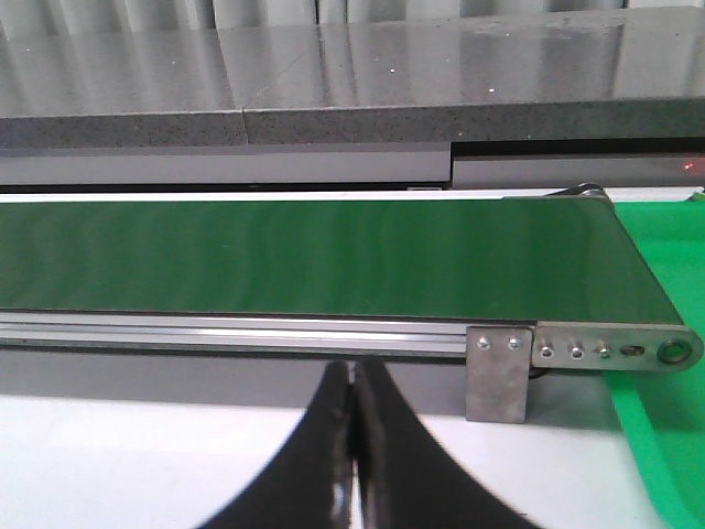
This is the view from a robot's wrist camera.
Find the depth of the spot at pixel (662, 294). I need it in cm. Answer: Around 29.7 centimetres.
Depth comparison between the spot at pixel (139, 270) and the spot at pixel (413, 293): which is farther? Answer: The spot at pixel (139, 270).
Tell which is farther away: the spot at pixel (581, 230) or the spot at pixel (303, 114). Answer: The spot at pixel (303, 114).
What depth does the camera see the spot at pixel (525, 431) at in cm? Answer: Around 31.1 centimetres.
